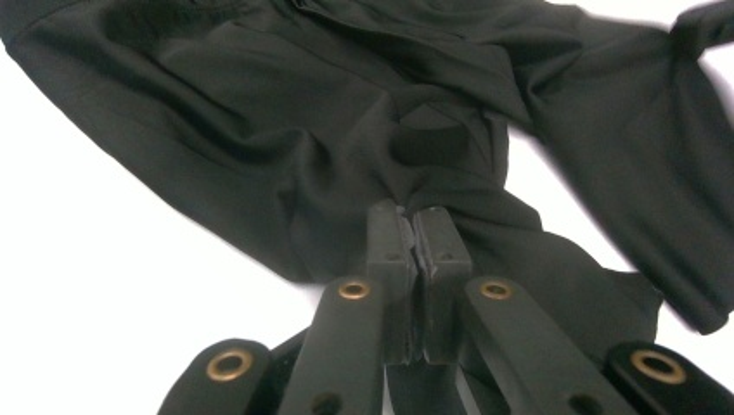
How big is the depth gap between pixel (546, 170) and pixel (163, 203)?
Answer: 1.9 inches
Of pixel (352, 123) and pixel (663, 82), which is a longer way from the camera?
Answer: pixel (663, 82)
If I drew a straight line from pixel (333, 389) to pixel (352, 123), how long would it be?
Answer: 6.1 inches
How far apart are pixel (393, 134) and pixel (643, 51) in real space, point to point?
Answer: 7.4 inches
